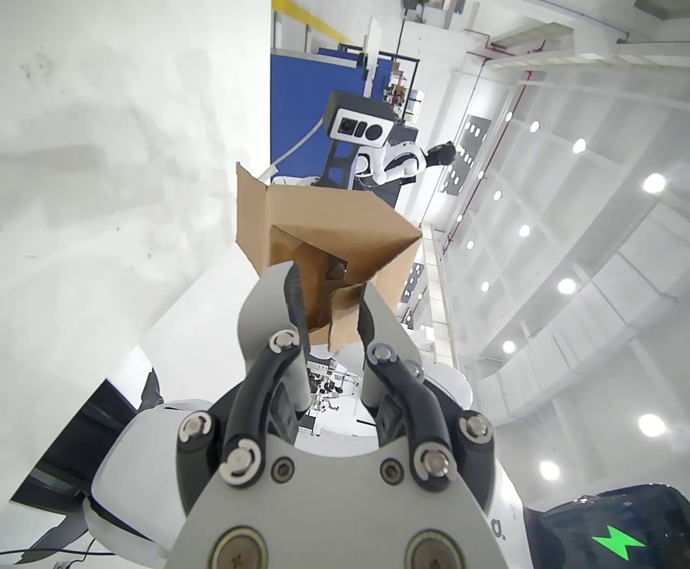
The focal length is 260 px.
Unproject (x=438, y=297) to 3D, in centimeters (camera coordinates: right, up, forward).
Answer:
(290.1, -16.4, 727.0)

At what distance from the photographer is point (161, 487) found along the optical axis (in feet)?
1.05

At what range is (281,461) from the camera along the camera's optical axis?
6.2cm

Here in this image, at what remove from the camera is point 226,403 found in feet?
0.25

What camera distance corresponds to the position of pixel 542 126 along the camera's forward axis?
5.01 m

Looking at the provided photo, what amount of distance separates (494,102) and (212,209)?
790.0 cm

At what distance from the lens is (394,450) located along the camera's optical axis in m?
0.06

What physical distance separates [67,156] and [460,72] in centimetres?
773.0

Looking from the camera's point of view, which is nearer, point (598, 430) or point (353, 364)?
point (353, 364)

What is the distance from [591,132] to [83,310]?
6588mm

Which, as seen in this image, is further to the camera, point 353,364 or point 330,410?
point 330,410

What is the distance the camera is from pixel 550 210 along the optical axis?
4614mm

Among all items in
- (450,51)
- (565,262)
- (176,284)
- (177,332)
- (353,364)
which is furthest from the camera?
(450,51)

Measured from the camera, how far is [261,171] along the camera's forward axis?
53.7 cm

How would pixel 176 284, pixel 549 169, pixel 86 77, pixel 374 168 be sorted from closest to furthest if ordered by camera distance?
pixel 86 77 → pixel 176 284 → pixel 374 168 → pixel 549 169

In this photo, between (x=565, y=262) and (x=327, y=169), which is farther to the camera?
(x=565, y=262)

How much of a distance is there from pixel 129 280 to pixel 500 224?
276.22 inches

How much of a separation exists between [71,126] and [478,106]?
798.2cm

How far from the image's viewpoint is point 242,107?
0.41 metres

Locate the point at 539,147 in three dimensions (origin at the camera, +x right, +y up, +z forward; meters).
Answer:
(4.169, 2.956, 5.016)

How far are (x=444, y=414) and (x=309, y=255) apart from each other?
104 mm

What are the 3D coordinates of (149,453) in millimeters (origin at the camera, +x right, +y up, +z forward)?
(-266, -231, 350)

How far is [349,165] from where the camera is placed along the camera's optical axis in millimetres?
313
